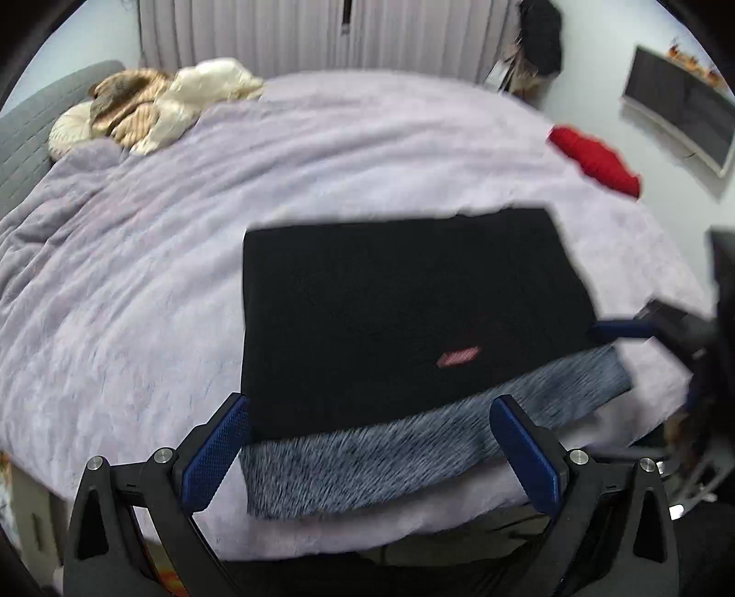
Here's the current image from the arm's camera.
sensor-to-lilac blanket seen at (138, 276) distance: 0.244 metres.
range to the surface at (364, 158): 0.402 metres.
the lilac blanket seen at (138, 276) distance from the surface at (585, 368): 0.428 metres.
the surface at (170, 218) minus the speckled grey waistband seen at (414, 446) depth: 0.183 metres.
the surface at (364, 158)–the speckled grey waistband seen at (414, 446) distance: 0.417 metres.
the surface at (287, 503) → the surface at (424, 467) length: 0.065 metres.
